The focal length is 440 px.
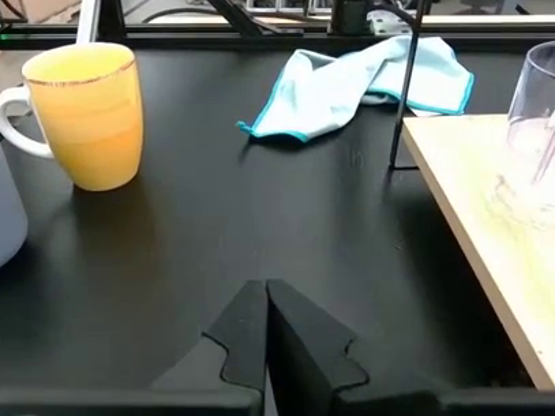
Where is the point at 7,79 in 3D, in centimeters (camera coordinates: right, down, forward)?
(-186.1, -89.1, 286.3)

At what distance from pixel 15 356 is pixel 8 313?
0.037m

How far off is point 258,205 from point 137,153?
4.48 inches

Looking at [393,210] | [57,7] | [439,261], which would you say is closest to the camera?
[439,261]

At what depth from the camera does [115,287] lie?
0.280 metres

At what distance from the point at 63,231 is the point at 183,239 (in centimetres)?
9.6

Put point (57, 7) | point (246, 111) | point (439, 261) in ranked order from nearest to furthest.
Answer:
point (439, 261) → point (246, 111) → point (57, 7)

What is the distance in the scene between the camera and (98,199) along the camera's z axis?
356mm

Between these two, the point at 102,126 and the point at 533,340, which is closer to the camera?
the point at 533,340

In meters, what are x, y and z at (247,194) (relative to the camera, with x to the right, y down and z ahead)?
(-0.025, -0.011, 0.365)

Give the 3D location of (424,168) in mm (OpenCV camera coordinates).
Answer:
(101, -27, 324)

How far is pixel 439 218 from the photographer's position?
0.347 meters

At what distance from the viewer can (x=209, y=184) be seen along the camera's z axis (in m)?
0.375

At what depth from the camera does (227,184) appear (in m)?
0.375

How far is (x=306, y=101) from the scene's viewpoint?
0.468 meters

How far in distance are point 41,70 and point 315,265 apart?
25.4 centimetres

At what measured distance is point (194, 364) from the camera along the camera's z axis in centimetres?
6.2

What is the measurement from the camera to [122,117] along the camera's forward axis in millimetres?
328

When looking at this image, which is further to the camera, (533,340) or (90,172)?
(90,172)

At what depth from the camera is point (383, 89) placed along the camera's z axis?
1.608ft

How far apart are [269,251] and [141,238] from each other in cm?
9.6

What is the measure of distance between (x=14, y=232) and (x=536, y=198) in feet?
1.090

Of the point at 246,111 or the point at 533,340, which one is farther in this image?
the point at 246,111
